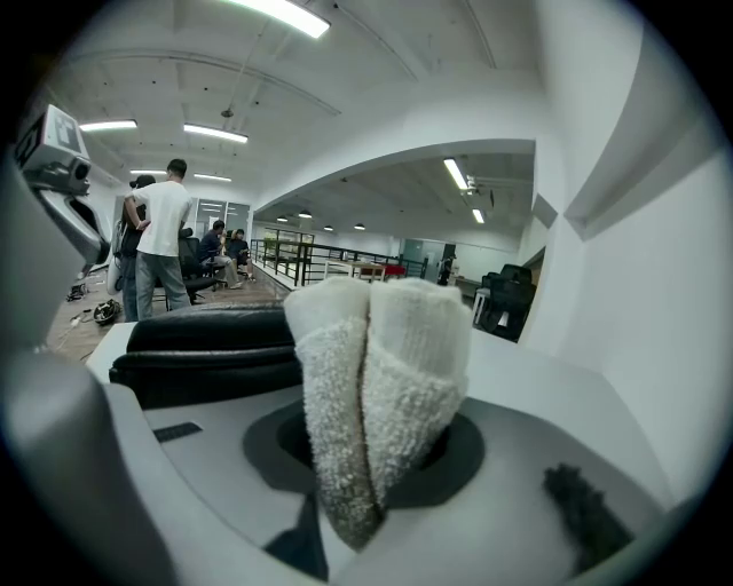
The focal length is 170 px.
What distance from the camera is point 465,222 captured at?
4989mm

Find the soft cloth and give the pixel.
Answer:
(377, 377)

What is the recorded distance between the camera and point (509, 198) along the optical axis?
327.4 centimetres

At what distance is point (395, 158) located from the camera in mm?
1673

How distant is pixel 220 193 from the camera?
4.35 meters

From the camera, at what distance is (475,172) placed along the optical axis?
9.473 feet

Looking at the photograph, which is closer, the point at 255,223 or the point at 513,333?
the point at 513,333

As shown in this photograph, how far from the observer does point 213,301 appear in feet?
6.94

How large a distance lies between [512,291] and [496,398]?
1.78 metres

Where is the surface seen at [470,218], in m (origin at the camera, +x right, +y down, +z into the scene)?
(3.278, -2.504, 4.866)

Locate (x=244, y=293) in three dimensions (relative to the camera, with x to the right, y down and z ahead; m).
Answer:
(-2.303, -0.024, 2.776)

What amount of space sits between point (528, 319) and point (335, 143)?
3.46 meters

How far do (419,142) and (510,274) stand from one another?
1634 millimetres

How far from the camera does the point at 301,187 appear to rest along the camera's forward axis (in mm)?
3019

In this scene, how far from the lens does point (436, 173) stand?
3.63 metres

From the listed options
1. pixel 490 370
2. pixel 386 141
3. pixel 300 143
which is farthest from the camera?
pixel 300 143

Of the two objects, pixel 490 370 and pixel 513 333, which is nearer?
pixel 490 370

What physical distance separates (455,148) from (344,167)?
1.52 meters
